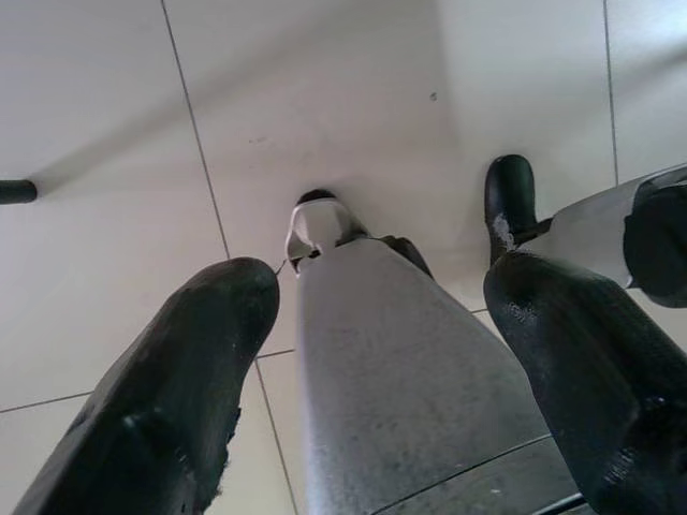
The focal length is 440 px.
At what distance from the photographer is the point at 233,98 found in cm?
57.9

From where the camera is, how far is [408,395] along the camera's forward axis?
0.404 feet

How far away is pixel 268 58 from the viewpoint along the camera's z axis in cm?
57.1

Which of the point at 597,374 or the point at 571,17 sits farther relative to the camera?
the point at 571,17

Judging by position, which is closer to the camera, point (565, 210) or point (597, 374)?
point (597, 374)

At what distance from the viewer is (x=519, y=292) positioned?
0.287ft

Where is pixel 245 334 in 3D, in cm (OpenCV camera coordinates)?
(-2.0, 1.5, 8.6)

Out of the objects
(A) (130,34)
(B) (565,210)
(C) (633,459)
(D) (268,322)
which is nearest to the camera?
(C) (633,459)

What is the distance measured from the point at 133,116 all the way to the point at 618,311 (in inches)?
25.06

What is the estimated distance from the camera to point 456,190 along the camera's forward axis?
62.0 centimetres

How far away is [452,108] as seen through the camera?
59.6 cm

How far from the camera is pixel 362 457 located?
0.11 m

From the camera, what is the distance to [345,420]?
123mm

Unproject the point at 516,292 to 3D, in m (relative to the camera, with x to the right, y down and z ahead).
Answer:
(0.034, 0.007, 0.089)

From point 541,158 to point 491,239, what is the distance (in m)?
0.13

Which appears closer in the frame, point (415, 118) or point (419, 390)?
point (419, 390)

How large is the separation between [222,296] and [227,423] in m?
0.02

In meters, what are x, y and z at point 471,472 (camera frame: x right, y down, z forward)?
(0.028, 0.048, 0.096)

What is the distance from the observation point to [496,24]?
573 millimetres

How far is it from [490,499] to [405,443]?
0.082 ft

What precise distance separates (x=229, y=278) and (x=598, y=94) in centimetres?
66.9

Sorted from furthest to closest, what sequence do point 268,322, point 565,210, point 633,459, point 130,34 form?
1. point 130,34
2. point 565,210
3. point 268,322
4. point 633,459

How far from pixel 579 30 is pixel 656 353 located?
663mm
